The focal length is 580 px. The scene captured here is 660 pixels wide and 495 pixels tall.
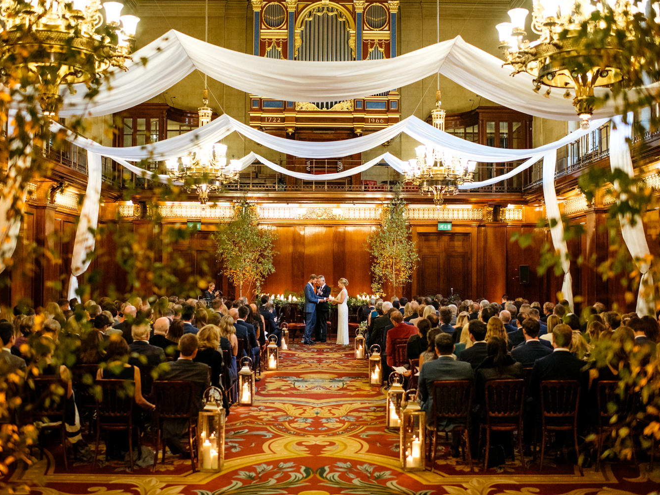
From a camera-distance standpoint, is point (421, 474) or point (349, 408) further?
point (349, 408)

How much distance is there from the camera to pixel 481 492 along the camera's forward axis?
15.4ft

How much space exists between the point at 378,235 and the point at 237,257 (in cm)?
412

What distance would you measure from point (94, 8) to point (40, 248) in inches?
198

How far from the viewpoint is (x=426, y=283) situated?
17513mm

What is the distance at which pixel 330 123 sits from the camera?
1679 cm

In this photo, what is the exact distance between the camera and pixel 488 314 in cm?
750

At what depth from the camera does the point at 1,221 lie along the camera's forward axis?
7819 millimetres

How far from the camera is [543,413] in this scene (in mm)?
5145

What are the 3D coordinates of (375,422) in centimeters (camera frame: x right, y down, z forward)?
(53, 204, 682)

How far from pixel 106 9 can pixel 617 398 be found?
6092 mm

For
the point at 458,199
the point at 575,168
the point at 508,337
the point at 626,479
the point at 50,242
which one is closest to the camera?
the point at 50,242

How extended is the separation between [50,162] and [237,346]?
5.92 metres

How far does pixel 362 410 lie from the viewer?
7.40 m

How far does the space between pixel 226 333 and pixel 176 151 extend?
3133 mm

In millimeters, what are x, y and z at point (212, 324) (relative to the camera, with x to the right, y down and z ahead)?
(-1363, 885, 6723)

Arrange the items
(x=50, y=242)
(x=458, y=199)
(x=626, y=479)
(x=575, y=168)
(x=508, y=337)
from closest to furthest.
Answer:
(x=50, y=242) → (x=626, y=479) → (x=508, y=337) → (x=575, y=168) → (x=458, y=199)

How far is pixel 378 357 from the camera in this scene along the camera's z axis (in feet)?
29.2

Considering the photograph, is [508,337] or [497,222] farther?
[497,222]

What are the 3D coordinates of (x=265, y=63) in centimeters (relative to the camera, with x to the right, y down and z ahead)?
(-69, -198, 629)

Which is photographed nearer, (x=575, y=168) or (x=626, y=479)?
(x=626, y=479)

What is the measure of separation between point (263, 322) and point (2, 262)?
28.4ft

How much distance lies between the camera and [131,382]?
185cm
